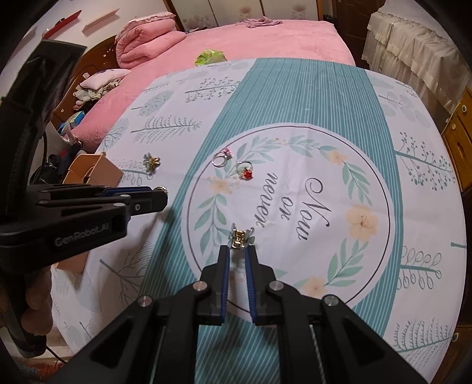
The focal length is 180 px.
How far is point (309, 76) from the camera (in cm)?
22.8
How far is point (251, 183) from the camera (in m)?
0.168
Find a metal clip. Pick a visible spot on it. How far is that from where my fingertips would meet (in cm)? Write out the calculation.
Where the fingertips would meet: pixel (238, 253), depth ≈ 12.9 cm
Metal clip: pixel (238, 237), depth ≈ 13.7 cm
Forward = object depth − fingertip depth = 13.7 − 12.9 = 0.8 cm
Right of the fingertips ≈ 0.0 cm
Down from the fingertips ≈ -1.0 cm
Total distance = √(forward² + right² + down²) = √(0.8² + 0.0² + (-1.0)²) = 1.3 cm
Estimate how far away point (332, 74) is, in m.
0.222
